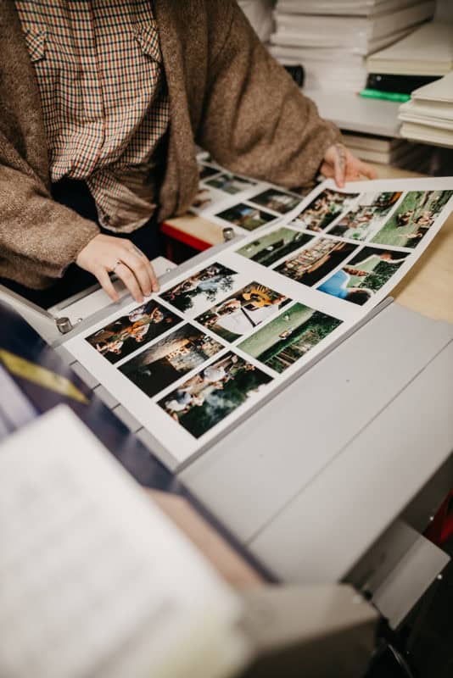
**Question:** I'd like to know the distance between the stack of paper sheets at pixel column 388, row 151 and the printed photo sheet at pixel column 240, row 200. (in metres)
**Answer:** I'd say 0.348 m.

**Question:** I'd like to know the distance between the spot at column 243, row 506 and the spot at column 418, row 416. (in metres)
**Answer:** I'd say 0.237 m.

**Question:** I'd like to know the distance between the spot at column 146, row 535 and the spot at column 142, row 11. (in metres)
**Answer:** I'd say 0.834 m.

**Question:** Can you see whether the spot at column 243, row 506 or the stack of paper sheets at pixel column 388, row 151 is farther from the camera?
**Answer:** The stack of paper sheets at pixel column 388, row 151, I'd say.

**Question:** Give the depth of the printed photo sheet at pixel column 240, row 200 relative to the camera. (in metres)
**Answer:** Close to 1.118 m.

